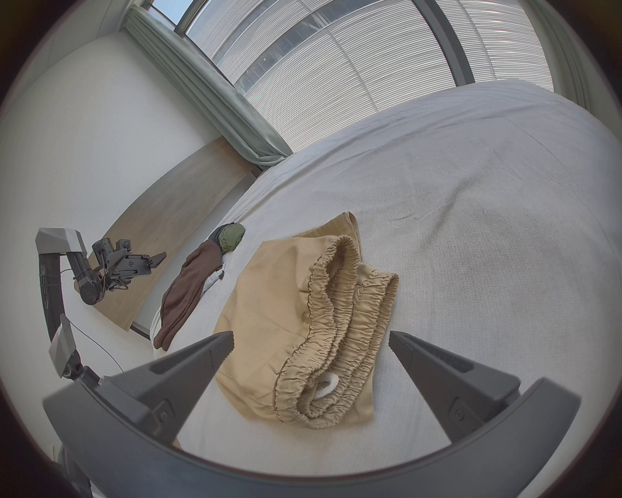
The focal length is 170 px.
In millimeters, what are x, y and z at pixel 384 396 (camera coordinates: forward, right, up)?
(96, 56, -111)

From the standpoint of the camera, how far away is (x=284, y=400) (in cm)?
9.0

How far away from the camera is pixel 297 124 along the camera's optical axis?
107.9 centimetres

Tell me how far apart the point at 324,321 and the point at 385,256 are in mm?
99

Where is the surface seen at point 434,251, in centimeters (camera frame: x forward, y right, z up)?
(14.5, 12.4, -0.2)

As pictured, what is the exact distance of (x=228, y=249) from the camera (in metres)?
0.530

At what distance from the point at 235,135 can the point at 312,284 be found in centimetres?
138.6

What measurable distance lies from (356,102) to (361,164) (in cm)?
93.4

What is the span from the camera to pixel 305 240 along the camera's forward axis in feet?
0.747

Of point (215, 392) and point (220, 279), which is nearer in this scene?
point (215, 392)

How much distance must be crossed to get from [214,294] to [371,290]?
15.72 inches

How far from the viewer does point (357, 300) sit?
0.143 m

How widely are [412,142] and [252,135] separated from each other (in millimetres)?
1194

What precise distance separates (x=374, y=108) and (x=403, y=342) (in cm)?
131.0

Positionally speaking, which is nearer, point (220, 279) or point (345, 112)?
point (220, 279)

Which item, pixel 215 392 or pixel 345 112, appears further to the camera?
pixel 345 112

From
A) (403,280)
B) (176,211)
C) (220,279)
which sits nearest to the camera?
(403,280)

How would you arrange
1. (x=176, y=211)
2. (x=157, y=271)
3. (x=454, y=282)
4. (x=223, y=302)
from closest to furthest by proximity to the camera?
(x=454, y=282) < (x=223, y=302) < (x=157, y=271) < (x=176, y=211)

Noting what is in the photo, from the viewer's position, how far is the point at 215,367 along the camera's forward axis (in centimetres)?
6.5

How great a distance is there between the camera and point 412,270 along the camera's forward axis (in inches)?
5.89

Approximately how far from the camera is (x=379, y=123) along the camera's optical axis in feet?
1.819

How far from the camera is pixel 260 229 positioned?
46.8 cm

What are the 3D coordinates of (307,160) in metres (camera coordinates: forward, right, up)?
(0.736, -0.015, 0.420)
